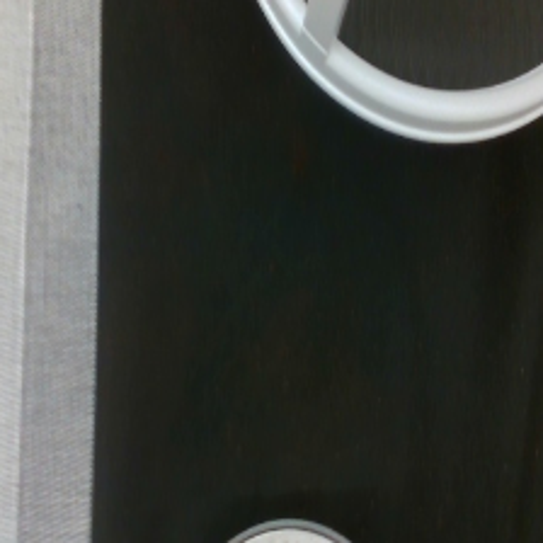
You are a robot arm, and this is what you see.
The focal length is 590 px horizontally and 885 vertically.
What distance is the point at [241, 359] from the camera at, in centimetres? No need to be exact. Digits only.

36

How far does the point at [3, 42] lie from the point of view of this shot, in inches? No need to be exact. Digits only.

15

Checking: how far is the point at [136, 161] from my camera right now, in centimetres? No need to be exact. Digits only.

37

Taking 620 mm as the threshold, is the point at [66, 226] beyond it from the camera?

No

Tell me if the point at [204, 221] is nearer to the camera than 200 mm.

No

